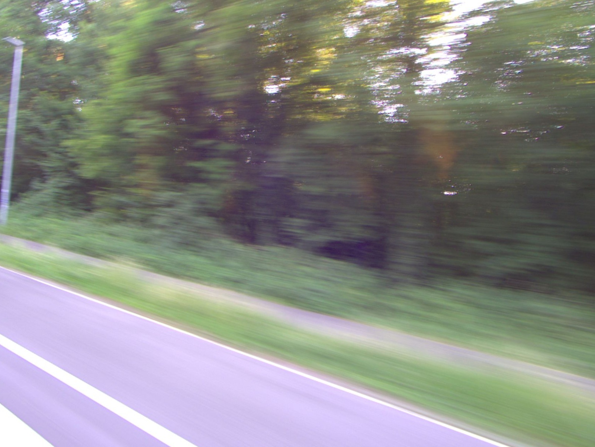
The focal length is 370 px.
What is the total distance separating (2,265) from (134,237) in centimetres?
455

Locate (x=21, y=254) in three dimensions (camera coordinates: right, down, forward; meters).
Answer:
(-7.00, 0.74, 8.95)

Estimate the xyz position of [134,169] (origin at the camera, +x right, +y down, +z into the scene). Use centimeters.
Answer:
(-614, -195, 1353)

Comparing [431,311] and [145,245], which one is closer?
[431,311]

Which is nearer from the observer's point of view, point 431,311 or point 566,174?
point 431,311

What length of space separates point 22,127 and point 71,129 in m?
2.99

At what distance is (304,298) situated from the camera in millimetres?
9203

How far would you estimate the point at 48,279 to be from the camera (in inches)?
297

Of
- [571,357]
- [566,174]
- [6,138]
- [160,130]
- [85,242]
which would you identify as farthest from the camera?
[6,138]

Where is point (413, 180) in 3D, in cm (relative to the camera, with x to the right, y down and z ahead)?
(323, -115, 1048)

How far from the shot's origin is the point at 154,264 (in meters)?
10.9

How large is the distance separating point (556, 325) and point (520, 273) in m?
2.55

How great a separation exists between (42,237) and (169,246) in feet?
22.9

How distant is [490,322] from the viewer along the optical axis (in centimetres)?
775

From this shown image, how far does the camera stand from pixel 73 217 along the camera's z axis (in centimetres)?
1817

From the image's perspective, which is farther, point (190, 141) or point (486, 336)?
point (190, 141)

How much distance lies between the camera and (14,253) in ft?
28.7

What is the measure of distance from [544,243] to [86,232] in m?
15.3

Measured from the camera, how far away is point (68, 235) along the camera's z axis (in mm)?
13671

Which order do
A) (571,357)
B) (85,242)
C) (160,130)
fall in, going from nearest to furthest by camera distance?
(571,357)
(160,130)
(85,242)

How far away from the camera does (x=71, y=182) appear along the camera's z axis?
59.7ft

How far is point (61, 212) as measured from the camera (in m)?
17.3

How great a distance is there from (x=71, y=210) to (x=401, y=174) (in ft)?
53.6
